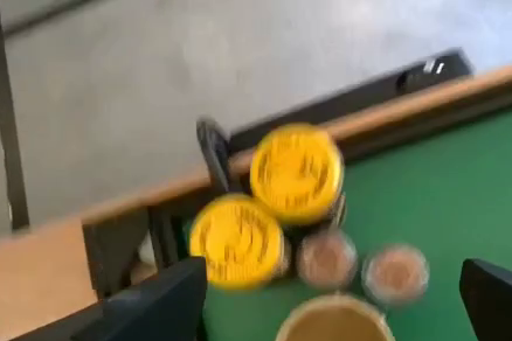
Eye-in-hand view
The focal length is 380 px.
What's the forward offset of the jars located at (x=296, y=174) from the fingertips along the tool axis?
0.094 m

